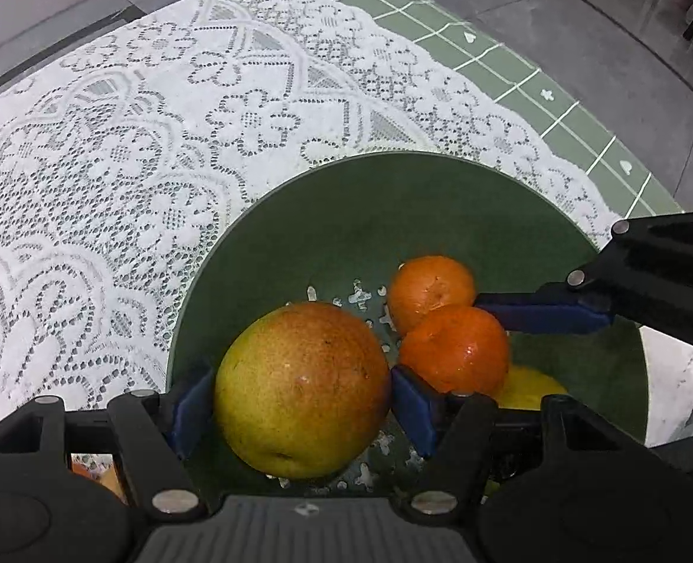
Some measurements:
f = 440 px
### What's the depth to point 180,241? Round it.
25 centimeters

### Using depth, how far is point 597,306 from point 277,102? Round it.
26 centimeters

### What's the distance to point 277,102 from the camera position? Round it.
31 centimeters

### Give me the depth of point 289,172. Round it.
28 centimeters

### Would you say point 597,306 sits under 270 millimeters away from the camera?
yes

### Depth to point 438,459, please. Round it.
7 centimeters

